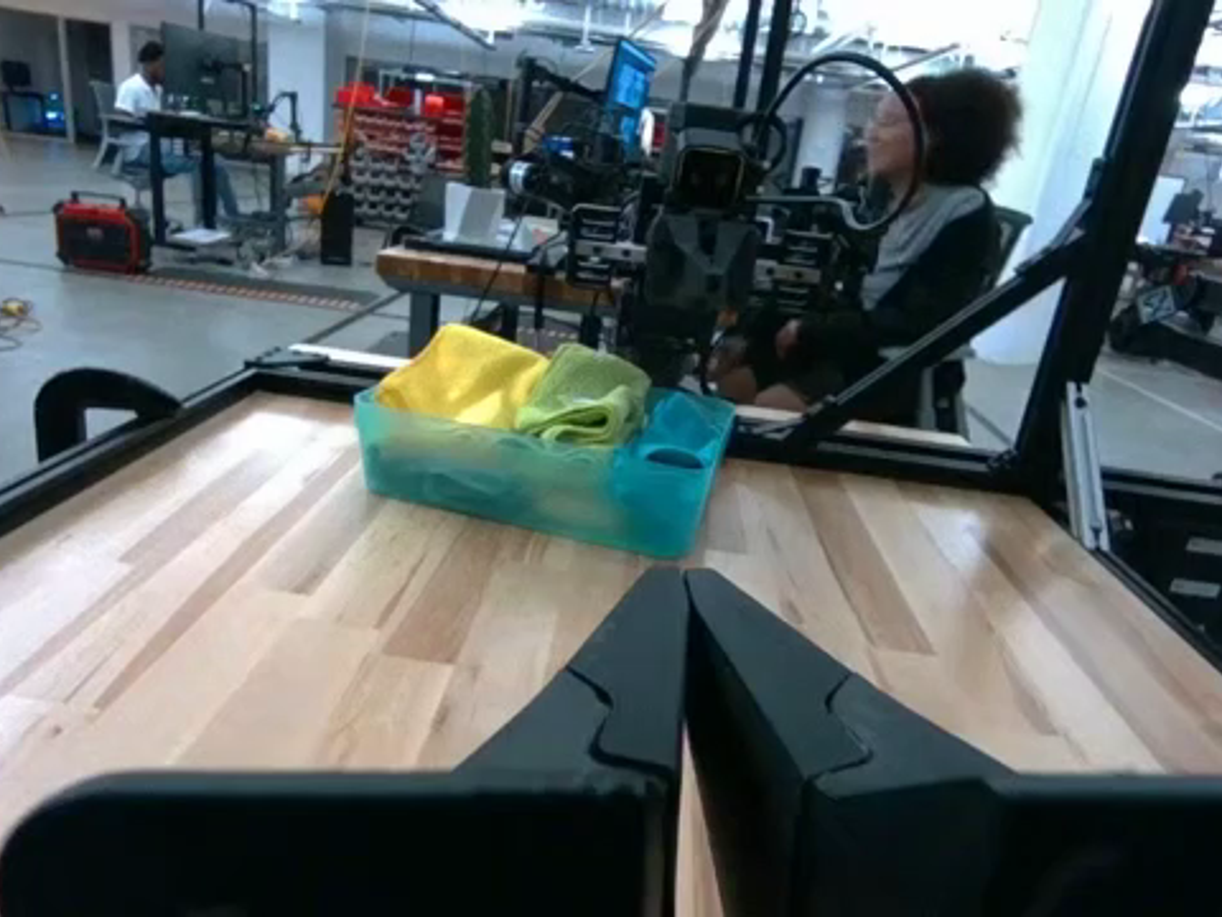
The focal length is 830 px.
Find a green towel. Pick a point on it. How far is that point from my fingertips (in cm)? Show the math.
Where the fingertips would meet: pixel (696, 611), depth ≈ 11.0 cm
Green towel: pixel (581, 408), depth ≈ 59.1 cm
Forward = object depth − fingertip depth = 59.1 − 11.0 = 48.1 cm
Right of the fingertips ≈ -3.7 cm
Down from the fingertips ≈ -6.1 cm
Total distance = √(forward² + right² + down²) = √(48.1² + (-3.7)² + (-6.1)²) = 48.6 cm
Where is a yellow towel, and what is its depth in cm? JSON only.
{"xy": [469, 378], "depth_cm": 64.7}
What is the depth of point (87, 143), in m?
5.110
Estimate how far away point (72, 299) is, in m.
4.363
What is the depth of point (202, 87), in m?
4.533
